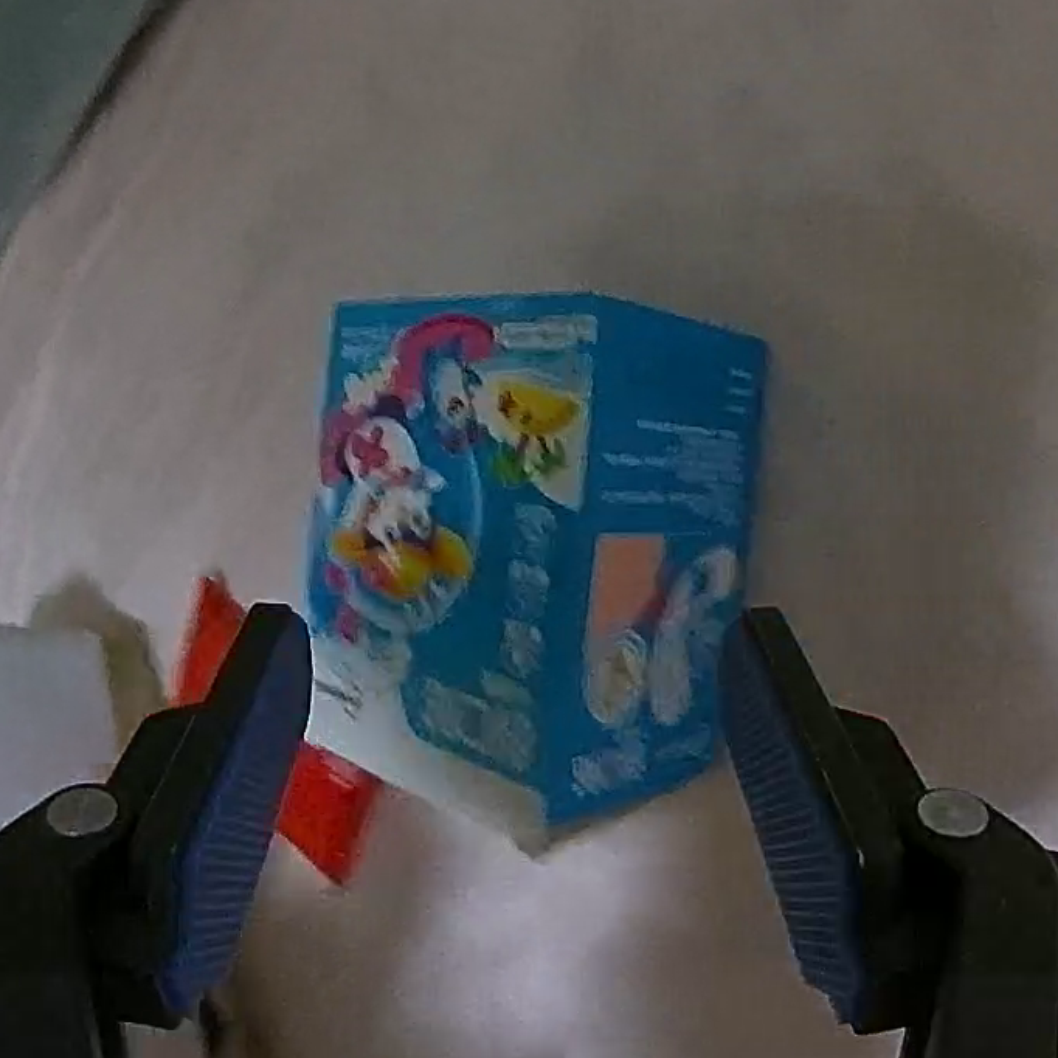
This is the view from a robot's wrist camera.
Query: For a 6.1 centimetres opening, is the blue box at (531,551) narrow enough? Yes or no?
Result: No.
